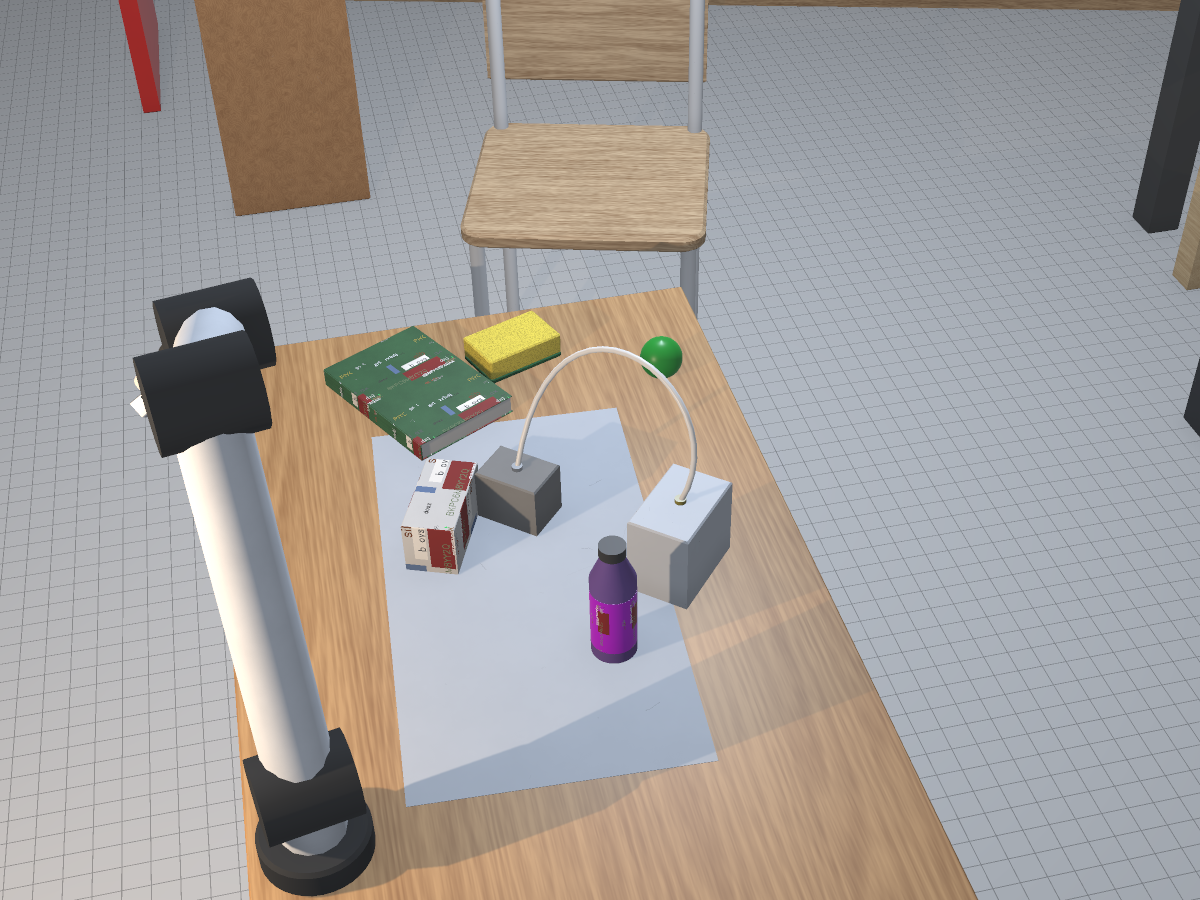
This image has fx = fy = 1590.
Q: How much distance separates the camera from the bottle located at (x=613, y=603)?
A: 5.5 feet.
Q: distance camera the book located at (x=418, y=392)
A: 6.8 feet.
Q: Let me check the distance from the bottle located at (x=613, y=603) to the sponge located at (x=512, y=346).
A: 1.8 feet.
Q: What distance separates the spot at (x=154, y=358) from the spot at (x=972, y=365)?
A: 7.4 feet.
Q: Pick the farther one: the spot at (x=972, y=365) or the spot at (x=154, y=358).
A: The spot at (x=972, y=365).
Q: Could you tell me how far apart the ball located at (x=662, y=355) and the book located at (x=418, y=392) really are?
A: 1.1 feet.
Q: How far is the spot at (x=1076, y=480) from the spot at (x=703, y=503)?
A: 4.7 feet.
Q: Which is the more faraway one, the sponge located at (x=512, y=346) or the spot at (x=1178, y=655)?
A: The spot at (x=1178, y=655).
